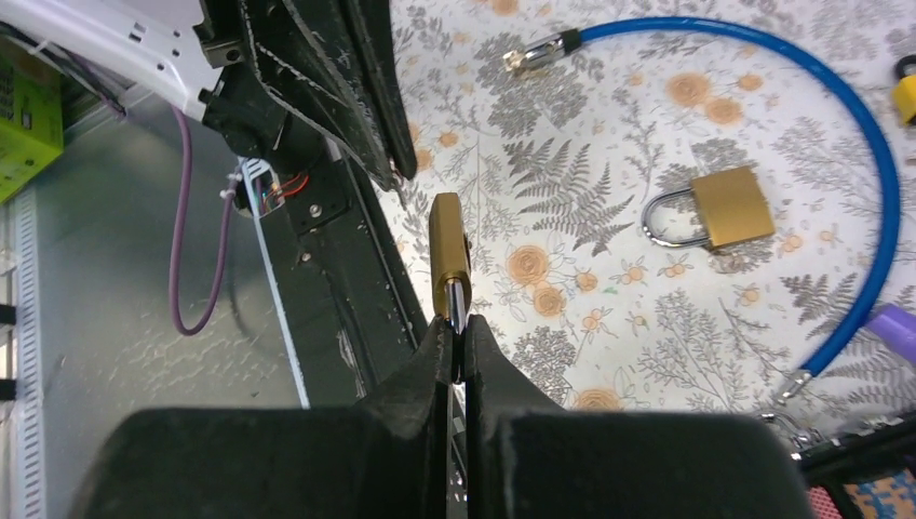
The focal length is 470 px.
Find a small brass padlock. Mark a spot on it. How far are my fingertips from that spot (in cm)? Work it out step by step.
Where the fingertips would meet: pixel (459, 322), depth ≈ 14.9 cm
Small brass padlock: pixel (732, 210), depth ≈ 40.0 cm
Ahead = object depth - fingertip depth = 40.0 - 14.9 = 25.1 cm
Right of the fingertips ≈ 23.4 cm
Down from the fingertips ≈ -6.5 cm
Straight-line distance = √(ahead² + right² + down²) = √(25.1² + 23.4² + (-6.5)²) = 34.9 cm
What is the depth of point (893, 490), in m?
0.295
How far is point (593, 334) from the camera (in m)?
0.418
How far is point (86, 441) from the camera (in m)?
0.531
